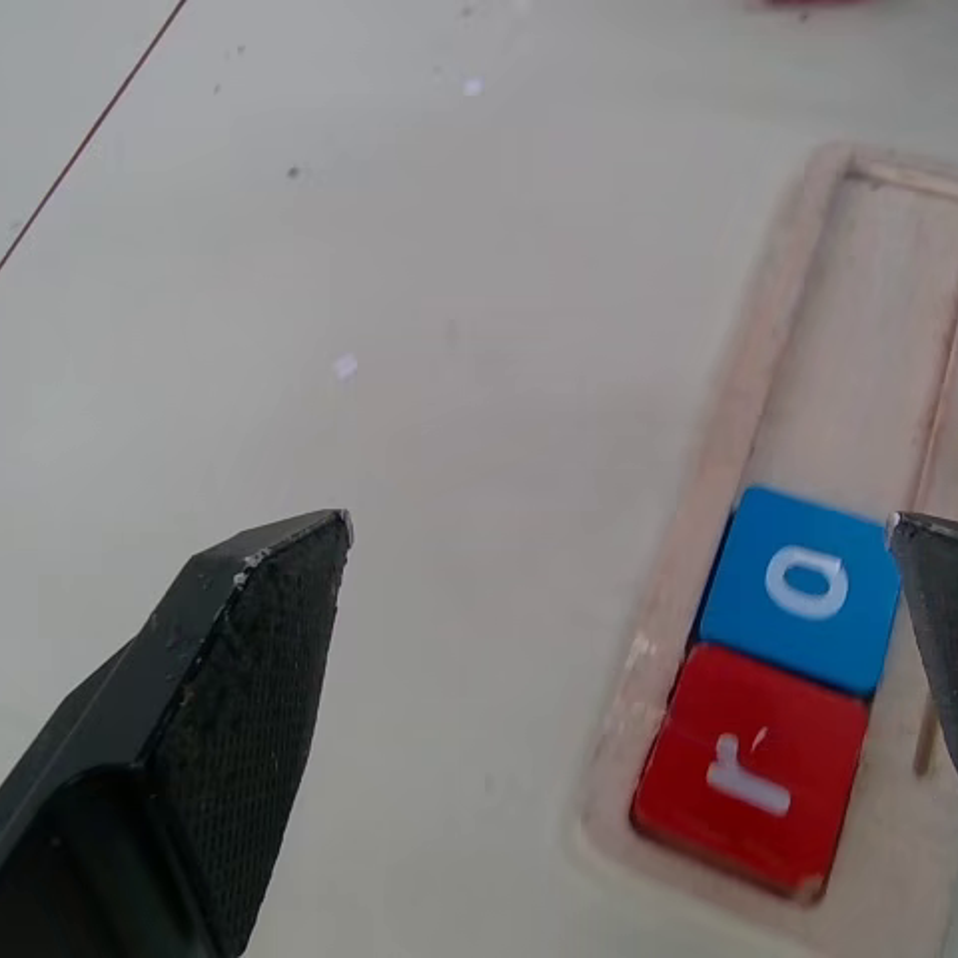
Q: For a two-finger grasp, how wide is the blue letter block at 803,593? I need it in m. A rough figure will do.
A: 0.03 metres
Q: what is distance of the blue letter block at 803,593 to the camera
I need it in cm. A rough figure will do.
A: Roughly 14 centimetres from the viewpoint.
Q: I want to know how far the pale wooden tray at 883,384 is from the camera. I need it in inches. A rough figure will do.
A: Estimated at 6 inches.
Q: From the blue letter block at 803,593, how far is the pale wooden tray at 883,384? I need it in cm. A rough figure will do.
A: About 5 centimetres apart.
